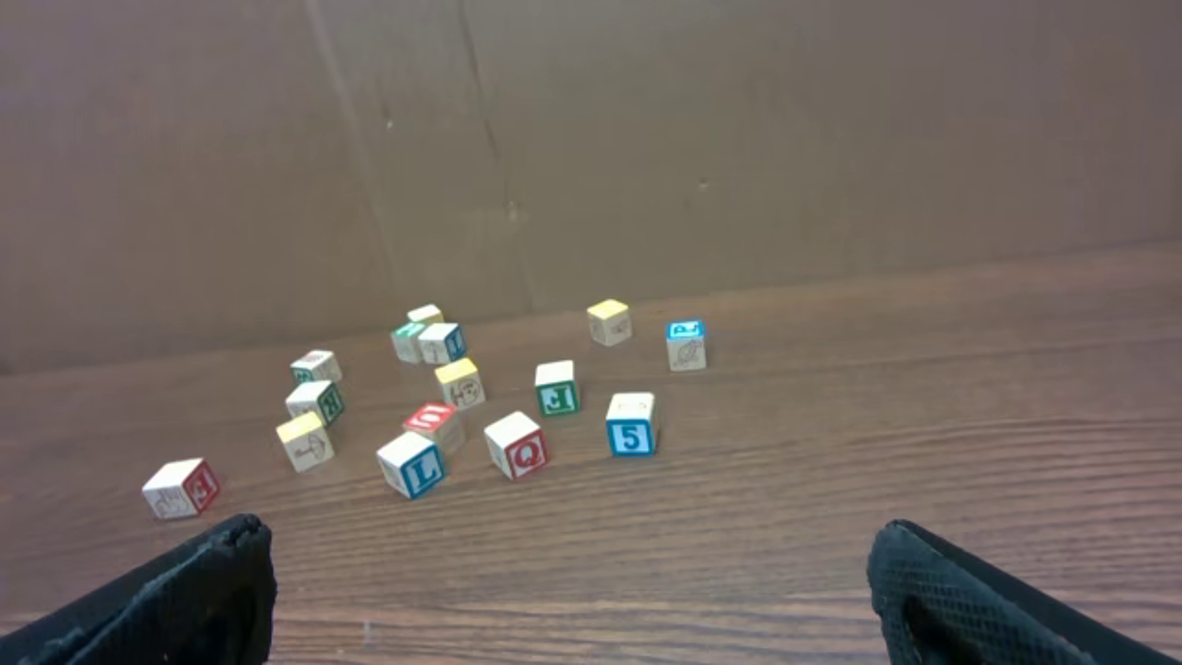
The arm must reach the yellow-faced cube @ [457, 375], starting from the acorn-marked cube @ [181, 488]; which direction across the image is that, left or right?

Right.

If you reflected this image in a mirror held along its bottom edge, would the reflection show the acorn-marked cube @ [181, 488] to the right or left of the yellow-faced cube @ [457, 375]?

Left.

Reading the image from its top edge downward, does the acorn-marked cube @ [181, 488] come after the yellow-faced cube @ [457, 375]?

Yes.

